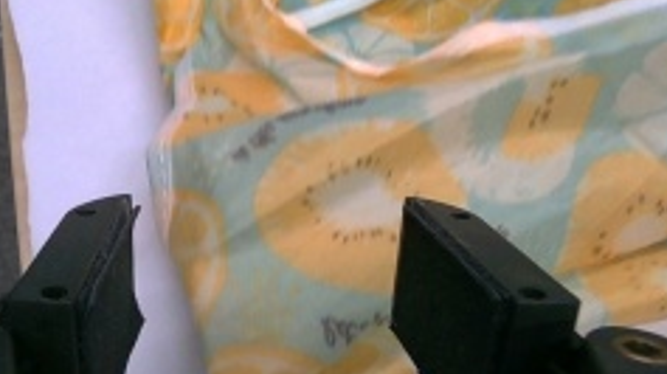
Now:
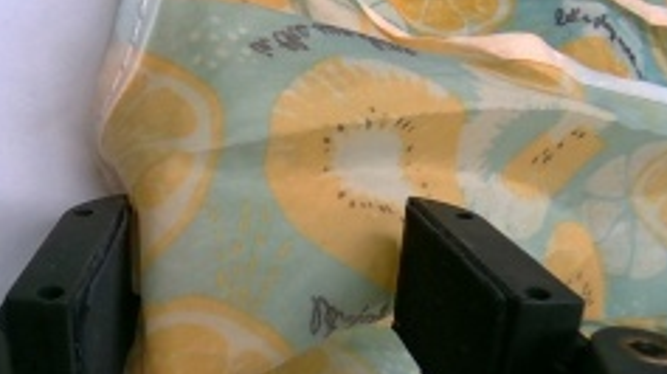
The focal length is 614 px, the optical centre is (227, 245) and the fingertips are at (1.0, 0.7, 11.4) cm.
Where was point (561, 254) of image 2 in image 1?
[602, 191]
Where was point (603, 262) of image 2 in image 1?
out of view
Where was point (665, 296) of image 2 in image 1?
out of view
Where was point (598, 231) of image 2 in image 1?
[658, 146]
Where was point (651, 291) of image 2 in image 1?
out of view
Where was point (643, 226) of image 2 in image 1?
out of view
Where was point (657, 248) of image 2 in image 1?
out of view
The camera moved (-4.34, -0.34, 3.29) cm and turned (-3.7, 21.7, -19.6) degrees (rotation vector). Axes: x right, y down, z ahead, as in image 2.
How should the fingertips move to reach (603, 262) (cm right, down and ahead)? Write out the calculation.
In image 1: out of view, so can't triangulate
Estimated depth ≈ 16.2 cm
Right of the camera = (x - centre x) × depth / focal length = (603 - 227) × 16.2 / 614 = 9.9 cm
Down from the camera = (y - centre y) × depth / focal length = (262 - 245) × 16.2 / 614 = 0.4 cm
Offset = (right, down, depth) - fingertips = (9.9, 0.4, 16.2) - (1.0, 0.7, 11.4) = (8.9, -0.3, 4.8) cm
Between the fingers? no
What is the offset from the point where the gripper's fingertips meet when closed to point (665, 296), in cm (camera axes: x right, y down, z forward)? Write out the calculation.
In image 1: out of view, so can't triangulate
Estimated depth ≈ 16.7 cm
Right of the camera ≈ 12.1 cm
Down from the camera ≈ 1.4 cm
Offset = (right, down, depth) - fingertips = (12.1, 1.4, 16.7) - (1.0, 0.7, 11.4) = (11.1, 0.7, 5.3) cm
Between the fingers? no
